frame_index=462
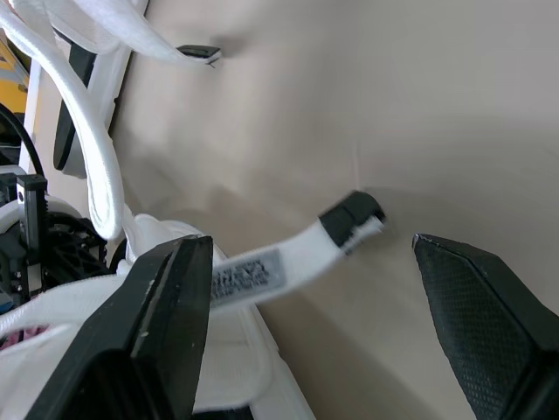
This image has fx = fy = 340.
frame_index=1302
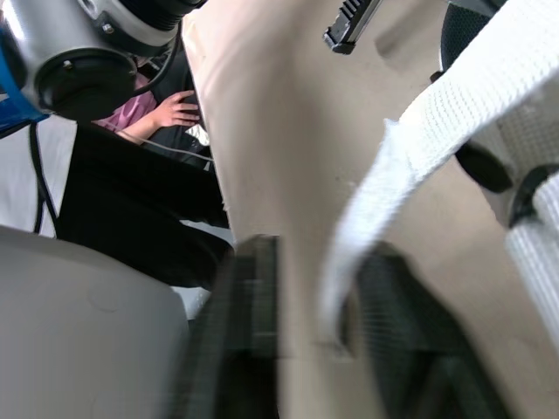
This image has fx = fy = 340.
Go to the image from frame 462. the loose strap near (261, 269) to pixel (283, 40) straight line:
10 cm.
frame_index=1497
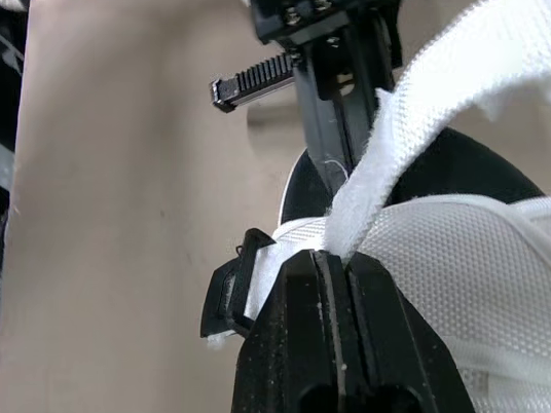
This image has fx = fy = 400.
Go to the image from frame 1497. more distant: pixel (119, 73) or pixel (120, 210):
Pixel (119, 73).
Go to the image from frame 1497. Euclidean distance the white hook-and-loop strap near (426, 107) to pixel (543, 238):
5 cm.
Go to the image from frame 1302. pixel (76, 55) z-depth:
19 cm.
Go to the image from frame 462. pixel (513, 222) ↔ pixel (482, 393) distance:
5 cm.
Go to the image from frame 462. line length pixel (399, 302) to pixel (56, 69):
14 cm.
